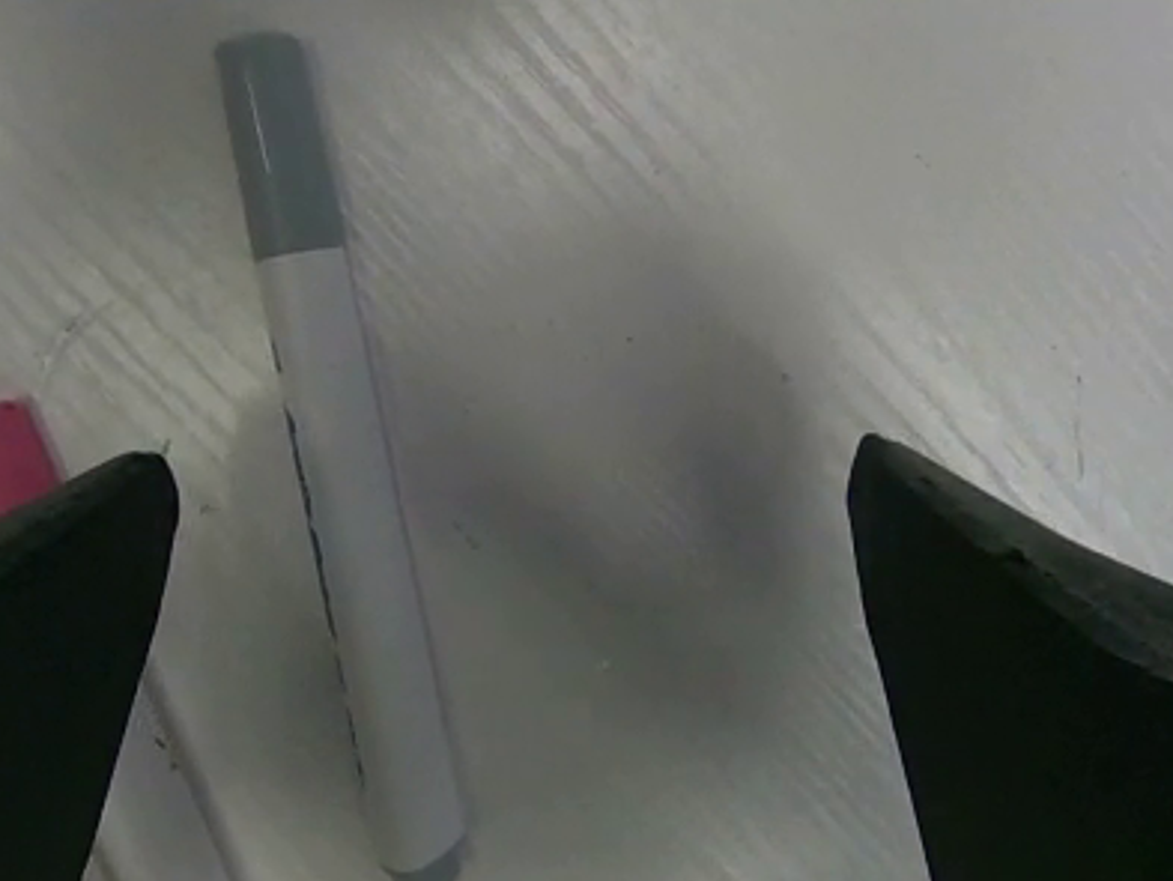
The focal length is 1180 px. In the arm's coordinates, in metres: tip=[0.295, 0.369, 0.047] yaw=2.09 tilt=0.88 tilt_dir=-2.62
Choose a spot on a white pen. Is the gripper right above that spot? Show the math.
White pen: pixel (413, 804)
Where the gripper would land: (512, 459)
Error right in the picture ≈ -0.015 m
Error up in the picture ≈ -0.048 m
Picture right, in the arm's axes = (cos(yaw), sin(yaw)) = (cos(2.09), sin(2.09)) = (-0.496, 0.868)
Picture up, in the arm's axes = (-sin(yaw), cos(yaw)) = (-0.868, -0.496)
Move = error right × picture right + error up × picture up = -0.015 × (-0.496, 0.868) + (-0.048) × (-0.868, -0.496) = (0.049, 0.011) m
New position = tip + move = (0.295, 0.369) + (0.049, 0.011) = (0.344, 0.380) m
Length of the move = √(0.049² + 0.011²) = 0.050 m
Lined up (within 0.02 m)? 0.050 ≥ 0.02, so no
